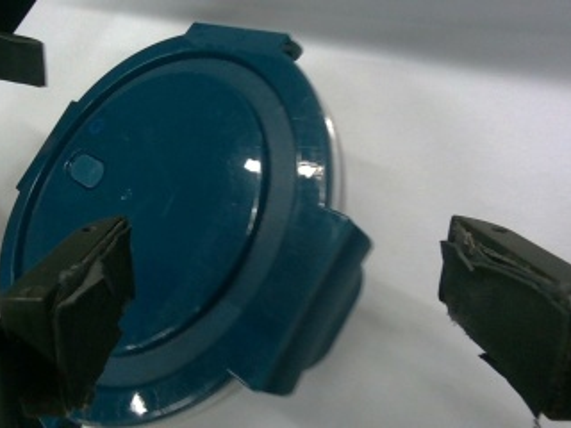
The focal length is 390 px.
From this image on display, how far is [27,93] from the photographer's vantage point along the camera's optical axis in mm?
336

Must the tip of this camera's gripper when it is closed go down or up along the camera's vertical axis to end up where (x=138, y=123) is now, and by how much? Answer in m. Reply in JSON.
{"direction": "up", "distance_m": 0.042}

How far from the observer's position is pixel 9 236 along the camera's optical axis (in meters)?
0.156

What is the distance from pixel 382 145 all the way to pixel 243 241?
0.326ft

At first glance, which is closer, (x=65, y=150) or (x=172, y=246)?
(x=172, y=246)

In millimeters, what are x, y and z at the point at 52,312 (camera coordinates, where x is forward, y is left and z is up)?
(59, 38, -16)

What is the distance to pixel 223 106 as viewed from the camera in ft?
0.437

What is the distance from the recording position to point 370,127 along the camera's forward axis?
7.39 inches

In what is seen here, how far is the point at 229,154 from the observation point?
124 mm

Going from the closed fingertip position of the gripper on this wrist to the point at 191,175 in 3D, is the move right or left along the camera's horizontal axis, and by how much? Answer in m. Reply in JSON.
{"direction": "left", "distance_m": 0.030}

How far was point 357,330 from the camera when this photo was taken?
159mm

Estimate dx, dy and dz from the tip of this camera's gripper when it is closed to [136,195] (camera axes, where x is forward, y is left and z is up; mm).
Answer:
(21, 52, 13)

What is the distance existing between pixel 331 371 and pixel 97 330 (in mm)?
109

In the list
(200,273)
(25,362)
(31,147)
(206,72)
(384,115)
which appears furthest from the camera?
(31,147)

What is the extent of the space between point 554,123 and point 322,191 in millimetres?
108

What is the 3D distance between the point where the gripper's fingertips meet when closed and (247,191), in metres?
0.018

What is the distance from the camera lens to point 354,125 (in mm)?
192

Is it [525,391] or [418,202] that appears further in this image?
[418,202]

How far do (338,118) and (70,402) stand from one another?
16.8cm

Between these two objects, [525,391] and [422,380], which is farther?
[422,380]

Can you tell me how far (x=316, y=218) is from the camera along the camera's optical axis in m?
0.105

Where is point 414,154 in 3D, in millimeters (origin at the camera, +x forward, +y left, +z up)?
(174, -56, 26)

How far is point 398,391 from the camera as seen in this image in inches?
5.74

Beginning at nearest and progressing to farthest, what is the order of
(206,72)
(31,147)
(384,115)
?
(206,72), (384,115), (31,147)

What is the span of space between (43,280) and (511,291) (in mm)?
83

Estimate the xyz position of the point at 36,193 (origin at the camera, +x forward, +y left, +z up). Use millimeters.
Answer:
(159, 108, 9)

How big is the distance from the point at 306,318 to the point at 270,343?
1.1cm
